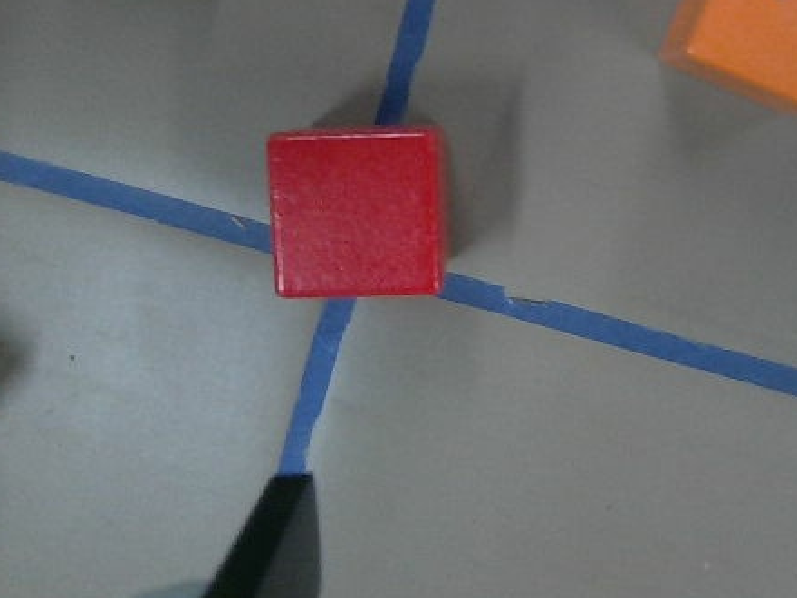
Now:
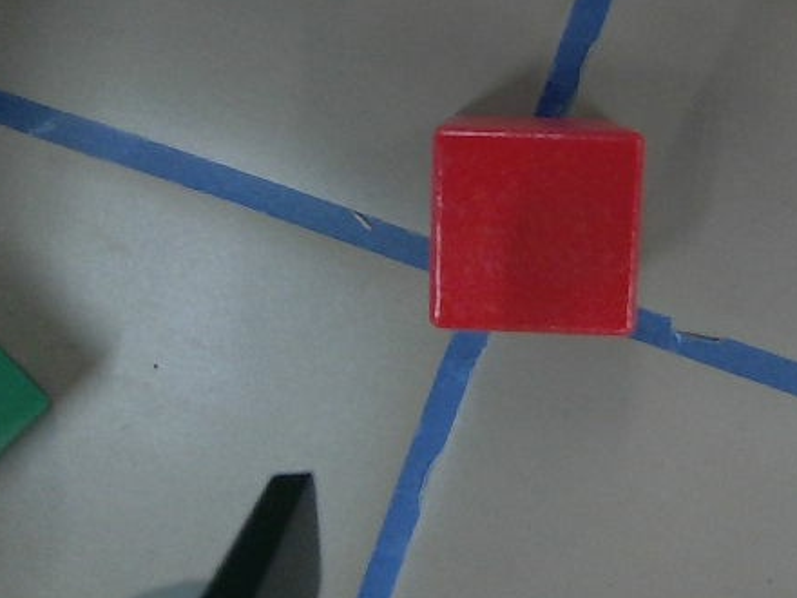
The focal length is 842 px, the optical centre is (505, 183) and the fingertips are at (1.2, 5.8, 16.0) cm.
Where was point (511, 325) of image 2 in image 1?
[342, 291]
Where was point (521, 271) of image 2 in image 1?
[345, 247]
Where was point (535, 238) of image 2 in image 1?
[355, 219]
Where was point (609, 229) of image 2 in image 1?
[414, 208]
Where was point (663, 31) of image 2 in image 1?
[475, 48]
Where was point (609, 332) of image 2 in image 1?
[422, 293]
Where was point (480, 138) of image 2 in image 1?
[304, 141]
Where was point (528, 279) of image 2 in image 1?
[352, 254]
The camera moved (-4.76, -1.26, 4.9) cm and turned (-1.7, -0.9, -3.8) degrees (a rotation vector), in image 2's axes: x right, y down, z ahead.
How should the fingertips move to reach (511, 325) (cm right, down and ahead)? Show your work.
Match in image 1: (342, 291)
Lens distortion: small
With the camera's turn undone = (342, 291) rotated by (1.7, 0.9, 3.8) degrees = (350, 255)
Parallax in x = 350 - 511 = -161 px
Pixels from centre = 350 - 505 = -155 px
Depth = (focal length × move right - pixels from centre × move ahead) / parallax = (842 × (-4.76) - (-155) × 4.9) / (-161) = (-4007.92 - (-759.5)) / (-161) = -3248.42 / (-161) = 20.2 cm
Right of the camera = (x - centre x) × depth / focal length = (511 - 505) × 20.2 / 842 = 0.1 cm
Down from the camera = (y - centre y) × depth / focal length = (325 - 183) × 20.2 / 842 = 3.4 cm
From the fingertips = (right, down, depth) - fingertips = (0.1, 3.4, 20.2) - (1.2, 5.8, 16.0) = (-1.1, -2.4, 4.2) cm
Between the fingers? no
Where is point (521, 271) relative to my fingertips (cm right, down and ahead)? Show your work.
Match in image 1: (345, 247)
Lens distortion: small
With the camera's turn undone = (345, 247) rotated by (1.7, 0.9, 3.8) degrees = (356, 212)
Parallax in x = 356 - 521 = -165 px
Pixels from centre = 356 - 505 = -149 px
Depth = (focal length × move right - pixels from centre × move ahead) / parallax = (842 × (-4.76) - (-149) × 4.9) / (-165) = (-4007.92 - (-730.1)) / (-165) = -3277.82 / (-165) = 19.9 cm
Right of the camera = (x - centre x) × depth / focal length = (521 - 505) × 19.9 / 842 = 0.4 cm
Down from the camera = (y - centre y) × depth / focal length = (271 - 183) × 19.9 / 842 = 2.1 cm
From the fingertips = (right, down, depth) - fingertips = (0.4, 2.1, 19.9) - (1.2, 5.8, 16.0) = (-0.8, -3.7, 3.9) cm
Between the fingers? no
